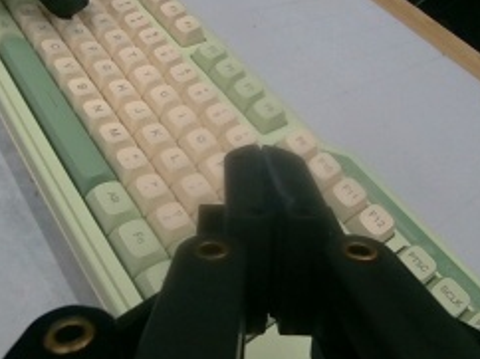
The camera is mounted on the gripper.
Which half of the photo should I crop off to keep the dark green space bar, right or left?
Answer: right
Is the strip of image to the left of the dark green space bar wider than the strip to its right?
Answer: no
